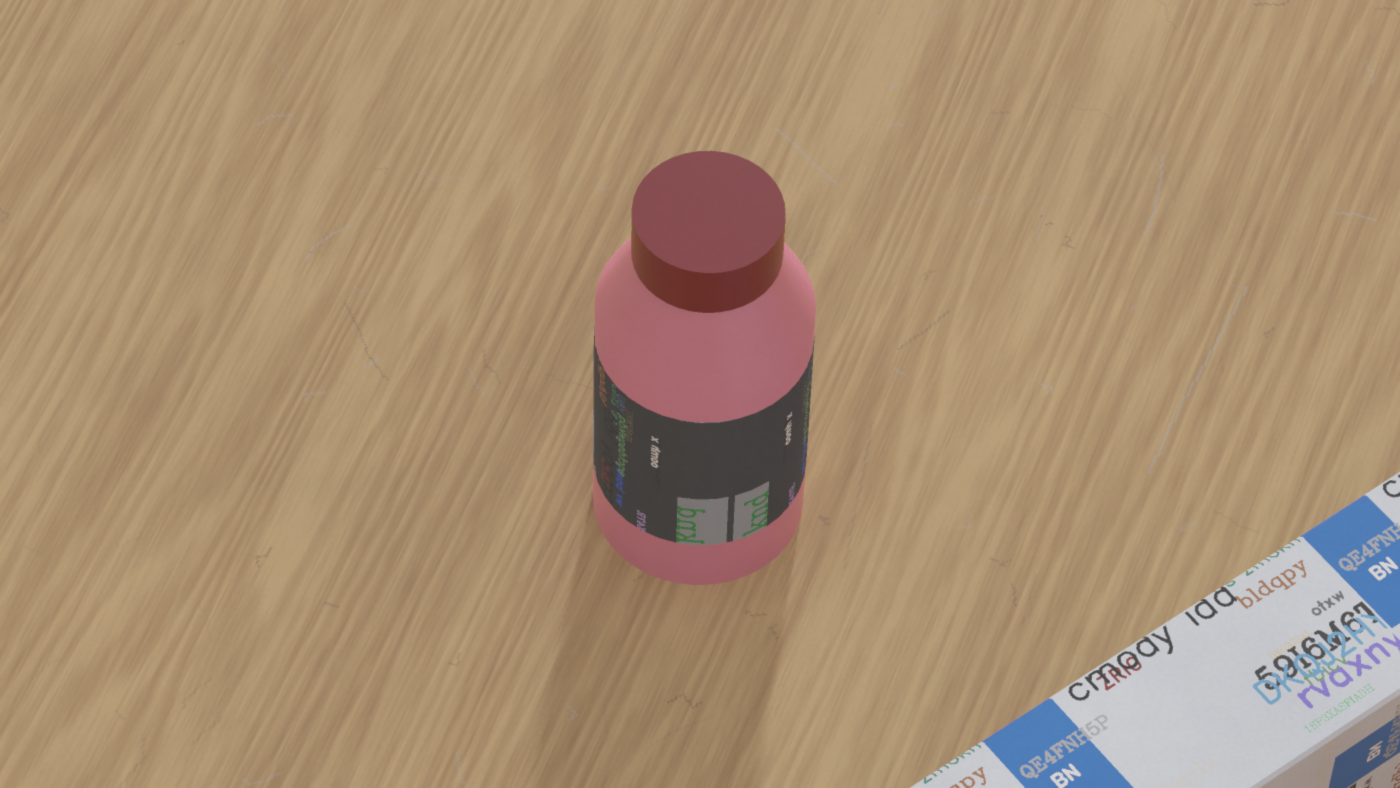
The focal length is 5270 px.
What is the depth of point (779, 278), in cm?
103.5
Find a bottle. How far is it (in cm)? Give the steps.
Location: (702, 375)
Opposite edges: (594, 366), (812, 369)
Size in pixels = sqrt((812 - 594)**2 + (369 - 366)**2) = 218 px
Physical size ~ 4.3 cm
Depth = focal length * physical size / size in pixels = 5270 * 4.3 / 218 = 103.9 cm
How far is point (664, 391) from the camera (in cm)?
103.9
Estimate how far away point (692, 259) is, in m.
1.019
